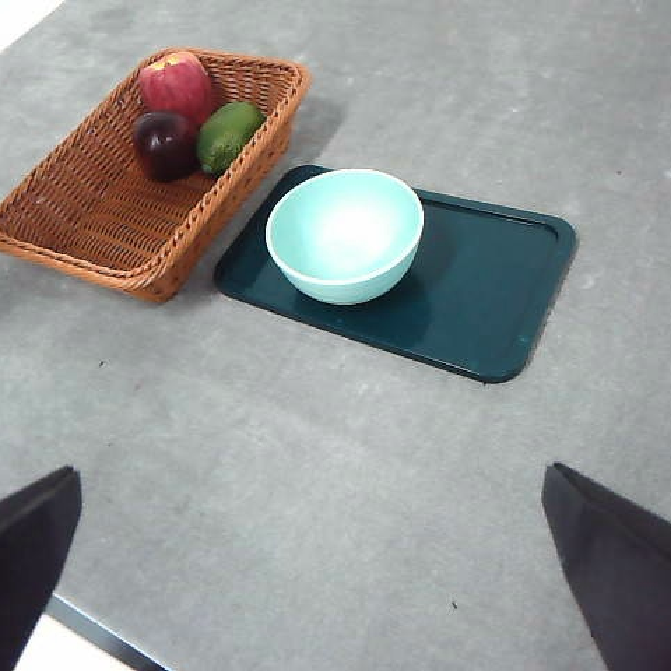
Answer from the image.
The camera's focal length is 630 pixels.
Prompt: If I pad the canvas so the green fruit located at (x=228, y=133) ends up centred, which side needs the extra padding, right or left?
Response: left

Prompt: If this photo were flipped left-to-right, on which side would the dark purple fruit located at (x=165, y=141) appear, left or right?
Response: right

Prompt: Starting from the middle of the photo, should the arm slide right or left to touch the dark purple fruit located at (x=165, y=141)?
Response: left

Prompt: To move the red fruit located at (x=176, y=84) to the centre of the picture, should it be slid left or right?
Response: right

